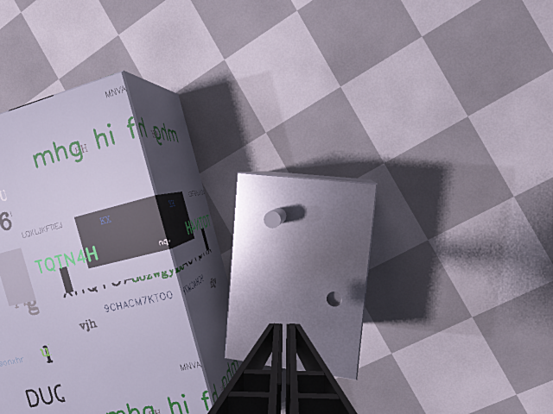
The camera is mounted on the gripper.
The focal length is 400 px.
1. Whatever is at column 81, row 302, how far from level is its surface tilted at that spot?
0 degrees
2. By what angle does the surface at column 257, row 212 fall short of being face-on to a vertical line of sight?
0 degrees
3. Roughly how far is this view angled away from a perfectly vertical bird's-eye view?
12 degrees
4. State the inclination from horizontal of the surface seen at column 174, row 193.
90 degrees
